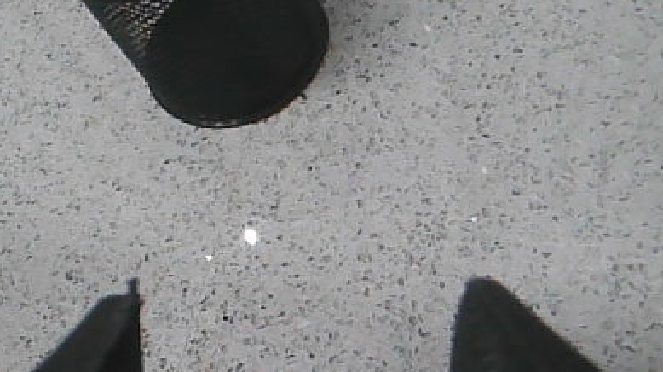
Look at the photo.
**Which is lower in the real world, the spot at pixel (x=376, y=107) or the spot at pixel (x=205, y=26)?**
The one that's lower is the spot at pixel (x=376, y=107).

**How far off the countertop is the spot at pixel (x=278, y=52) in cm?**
Relative to the countertop, the height of the spot at pixel (x=278, y=52) is 2.7 centimeters.

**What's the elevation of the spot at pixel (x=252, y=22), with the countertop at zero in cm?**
The spot at pixel (x=252, y=22) is 5.3 centimeters above the countertop.

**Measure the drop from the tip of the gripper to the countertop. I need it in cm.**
The tool tip's height over the countertop is 16.6 centimeters.

